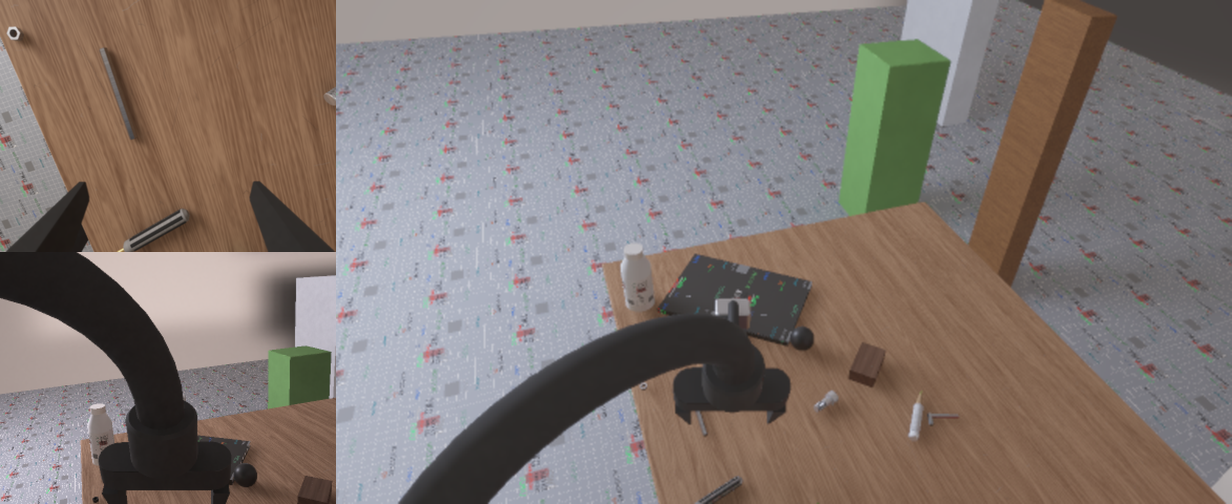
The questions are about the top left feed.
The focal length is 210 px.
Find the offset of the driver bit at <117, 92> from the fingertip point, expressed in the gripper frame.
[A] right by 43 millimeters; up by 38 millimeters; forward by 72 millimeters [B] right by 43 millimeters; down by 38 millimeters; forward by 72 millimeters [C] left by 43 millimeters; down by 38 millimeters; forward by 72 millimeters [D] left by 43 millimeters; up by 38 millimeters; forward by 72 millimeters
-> D
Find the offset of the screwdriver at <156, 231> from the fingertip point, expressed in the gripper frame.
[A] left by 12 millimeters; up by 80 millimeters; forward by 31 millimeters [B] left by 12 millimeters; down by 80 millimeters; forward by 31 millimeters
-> B
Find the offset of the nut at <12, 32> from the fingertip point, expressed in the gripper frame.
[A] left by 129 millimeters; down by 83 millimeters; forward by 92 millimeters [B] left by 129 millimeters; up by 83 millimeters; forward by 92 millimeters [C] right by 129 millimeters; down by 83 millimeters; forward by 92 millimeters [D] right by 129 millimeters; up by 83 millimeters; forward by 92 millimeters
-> B
